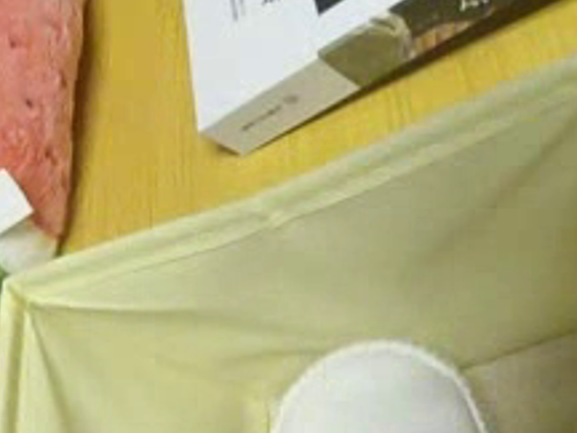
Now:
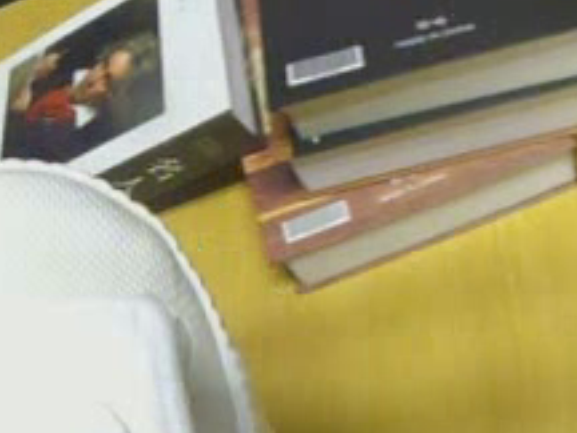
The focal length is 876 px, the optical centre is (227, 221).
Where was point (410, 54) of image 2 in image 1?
out of view
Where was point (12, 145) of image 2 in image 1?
out of view
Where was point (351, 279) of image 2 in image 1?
out of view
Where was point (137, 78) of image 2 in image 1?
out of view
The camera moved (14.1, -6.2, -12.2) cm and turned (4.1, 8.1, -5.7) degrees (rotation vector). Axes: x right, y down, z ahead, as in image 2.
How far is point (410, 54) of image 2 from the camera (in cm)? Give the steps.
In image 1: out of view, so can't triangulate
Depth ≈ 36.6 cm
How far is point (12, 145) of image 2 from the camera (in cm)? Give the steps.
In image 1: out of view, so can't triangulate
Depth ≈ 55.0 cm
